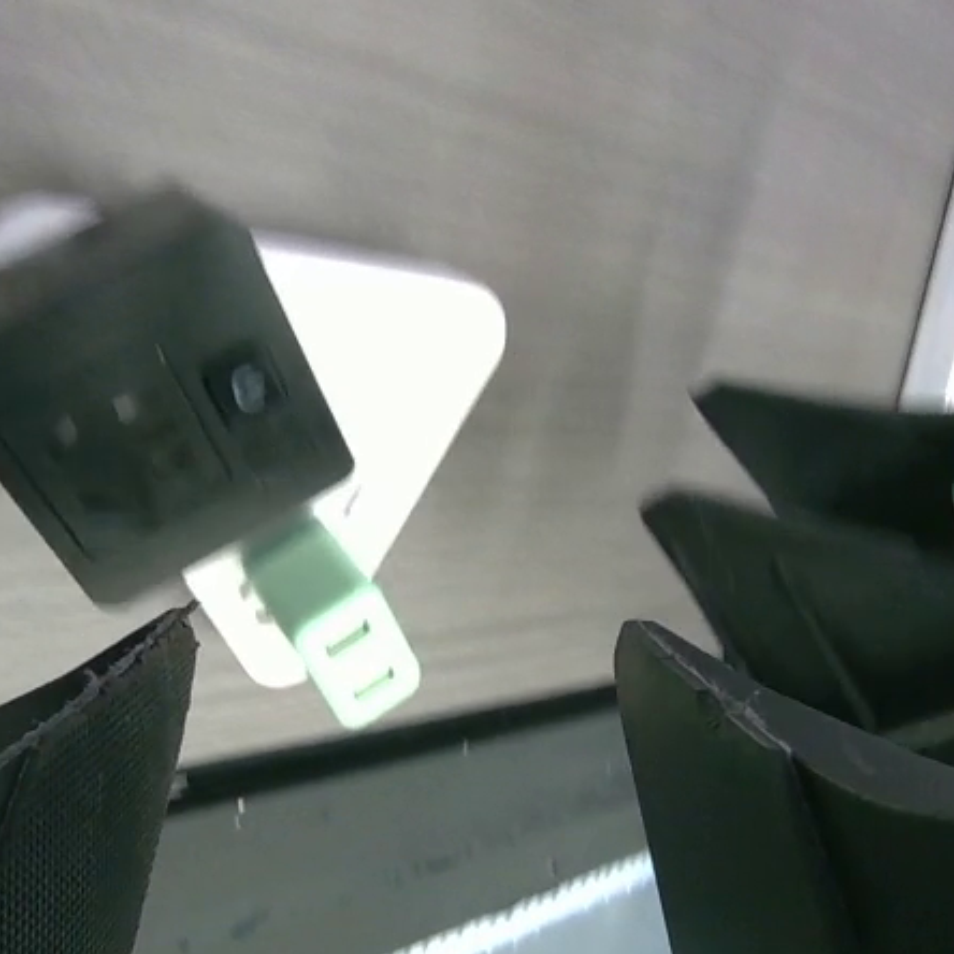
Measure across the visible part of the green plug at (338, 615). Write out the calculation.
Physical size: about 2.4 cm
Endpoints: (294, 645), (378, 590)
Size in pixels = sqrt((378 - 294)^2 + (645 - 590)^2) = 100 px
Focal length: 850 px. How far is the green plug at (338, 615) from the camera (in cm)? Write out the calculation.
Distance from the camera = focal length * physical size / size in pixels = 850 * 2.4 / 100 = 20.4 cm
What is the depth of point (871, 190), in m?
0.420
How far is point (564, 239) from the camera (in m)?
0.314
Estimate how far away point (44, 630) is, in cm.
24.6
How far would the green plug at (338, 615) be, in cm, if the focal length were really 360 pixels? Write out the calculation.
Distance from the camera = focal length * physical size / size in pixels = 360 * 2.4 / 100 = 8.6 cm
